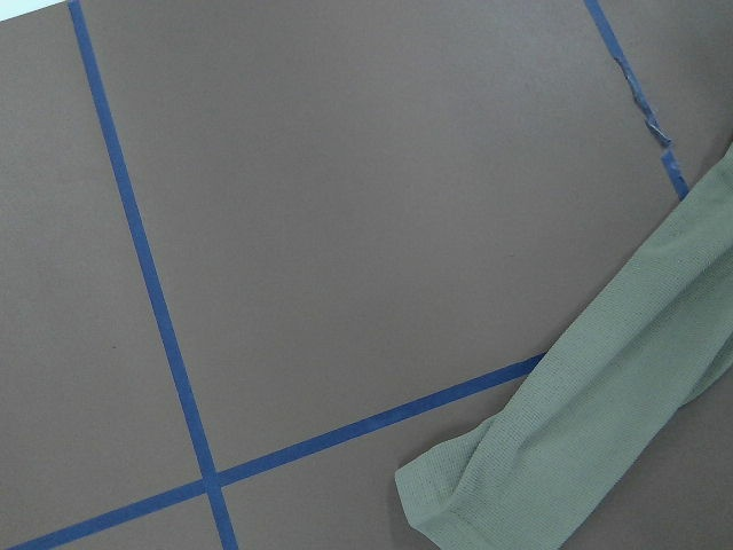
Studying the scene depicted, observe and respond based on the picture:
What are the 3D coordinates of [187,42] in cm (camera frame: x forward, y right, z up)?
(42.4, -14.3, 18.8)

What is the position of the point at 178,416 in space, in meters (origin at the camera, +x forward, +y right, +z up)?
(0.373, -0.132, -0.097)

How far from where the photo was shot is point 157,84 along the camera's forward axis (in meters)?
0.418

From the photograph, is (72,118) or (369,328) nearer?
(369,328)

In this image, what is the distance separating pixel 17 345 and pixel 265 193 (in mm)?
208

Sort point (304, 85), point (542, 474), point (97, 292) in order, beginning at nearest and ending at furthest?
point (542, 474), point (97, 292), point (304, 85)

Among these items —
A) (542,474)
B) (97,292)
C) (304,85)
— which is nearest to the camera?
(542,474)

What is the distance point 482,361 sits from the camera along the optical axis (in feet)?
1.252

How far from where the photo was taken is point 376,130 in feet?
1.352

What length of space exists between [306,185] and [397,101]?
3.86 inches

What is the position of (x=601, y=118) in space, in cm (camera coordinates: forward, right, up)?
(41.5, 18.3, 12.4)

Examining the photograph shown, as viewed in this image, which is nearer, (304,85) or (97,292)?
(97,292)

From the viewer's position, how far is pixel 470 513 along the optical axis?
35.4 cm

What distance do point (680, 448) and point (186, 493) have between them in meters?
0.344

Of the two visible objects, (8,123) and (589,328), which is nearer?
(589,328)

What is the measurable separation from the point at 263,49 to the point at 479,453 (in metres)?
0.342

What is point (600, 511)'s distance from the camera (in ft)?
1.193

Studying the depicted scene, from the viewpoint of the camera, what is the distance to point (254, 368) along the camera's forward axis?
38.0cm

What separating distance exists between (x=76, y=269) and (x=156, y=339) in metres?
0.081

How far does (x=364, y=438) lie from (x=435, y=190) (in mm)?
189

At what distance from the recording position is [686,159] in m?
0.409

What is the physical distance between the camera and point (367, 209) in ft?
1.315

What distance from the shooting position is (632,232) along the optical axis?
1.309 feet
